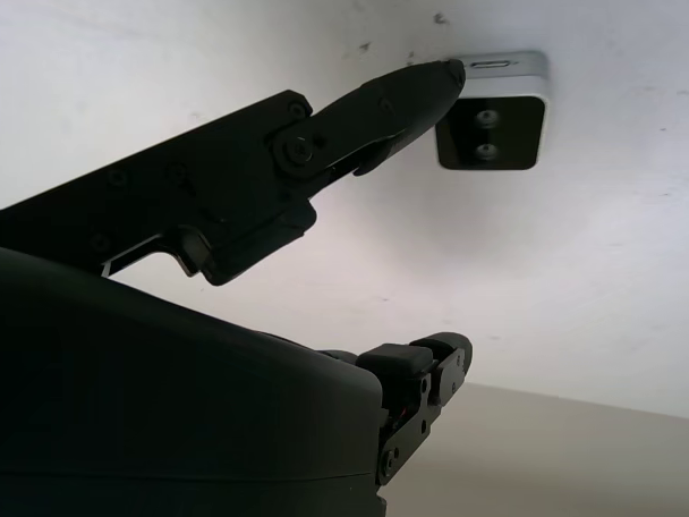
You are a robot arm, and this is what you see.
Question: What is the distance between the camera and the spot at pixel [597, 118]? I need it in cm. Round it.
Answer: 18

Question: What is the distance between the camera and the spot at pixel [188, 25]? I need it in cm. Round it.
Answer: 19

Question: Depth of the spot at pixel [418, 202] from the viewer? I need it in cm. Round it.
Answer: 26

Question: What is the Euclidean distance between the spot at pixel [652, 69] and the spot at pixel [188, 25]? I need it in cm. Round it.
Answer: 18

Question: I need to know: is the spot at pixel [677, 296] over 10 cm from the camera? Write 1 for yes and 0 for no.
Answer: 1

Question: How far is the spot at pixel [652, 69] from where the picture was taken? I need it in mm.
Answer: 155

